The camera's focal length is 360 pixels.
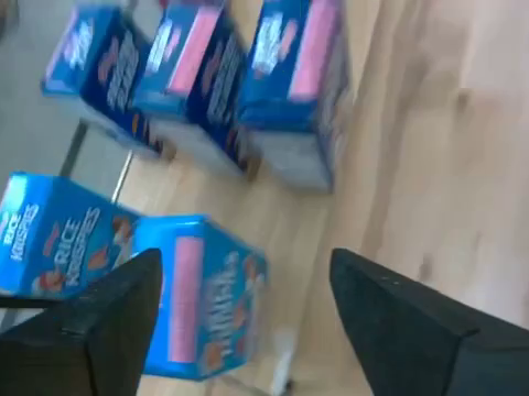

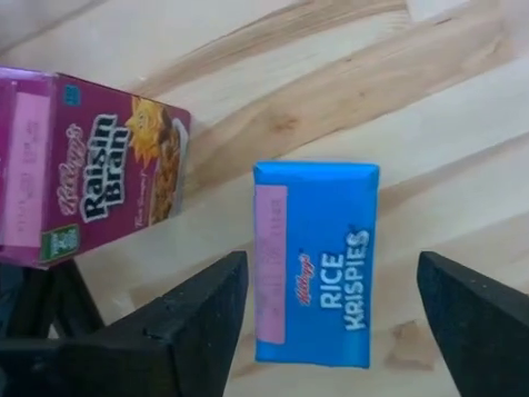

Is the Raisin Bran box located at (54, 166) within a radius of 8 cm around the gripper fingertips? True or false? False
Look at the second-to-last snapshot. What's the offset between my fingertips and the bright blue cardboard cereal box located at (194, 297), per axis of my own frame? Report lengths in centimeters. 1.9 to the left, then 4.0 down, then 4.0 forward
